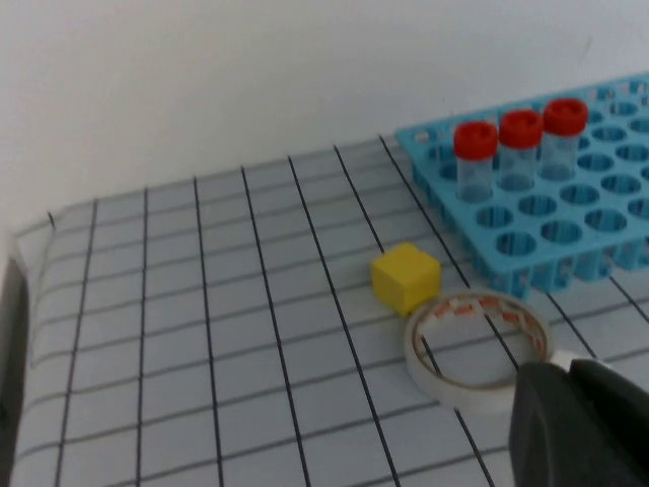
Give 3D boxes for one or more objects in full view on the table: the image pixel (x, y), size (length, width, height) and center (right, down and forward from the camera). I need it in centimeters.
yellow cube: [405, 277]; [3.9, 3.7, 3.8]; [6.1, 3.2, 45.9] cm

